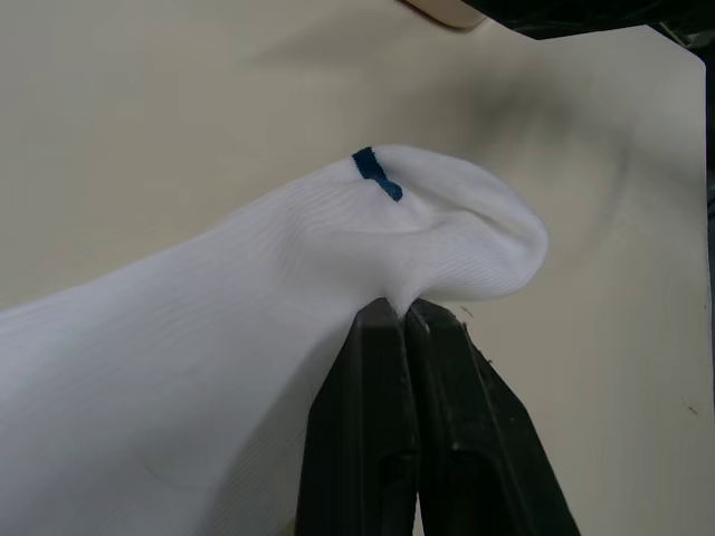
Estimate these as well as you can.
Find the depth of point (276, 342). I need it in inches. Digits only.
3.6
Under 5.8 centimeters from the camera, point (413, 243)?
no
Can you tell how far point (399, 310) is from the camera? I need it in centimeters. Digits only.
8.5
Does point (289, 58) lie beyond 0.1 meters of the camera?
yes
